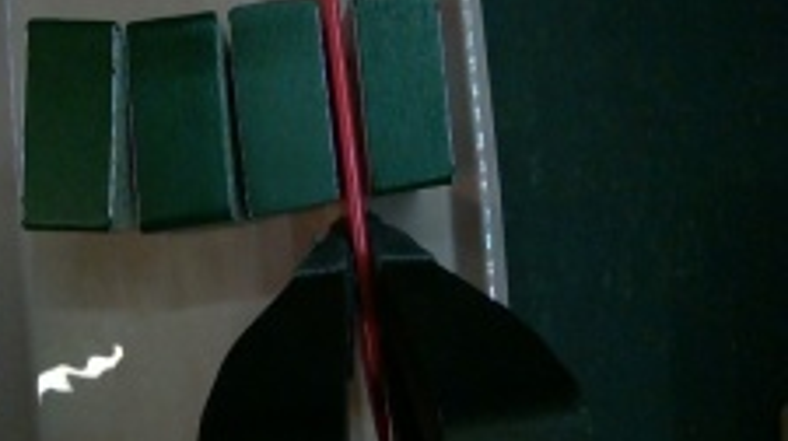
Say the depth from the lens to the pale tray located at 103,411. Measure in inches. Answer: It's roughly 6.0 inches from the lens.
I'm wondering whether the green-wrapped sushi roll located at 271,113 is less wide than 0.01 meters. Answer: no
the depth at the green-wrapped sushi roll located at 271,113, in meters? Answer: 0.124 meters, roughly.
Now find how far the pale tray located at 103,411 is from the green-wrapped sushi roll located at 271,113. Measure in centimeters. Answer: 8.2 centimeters or so.
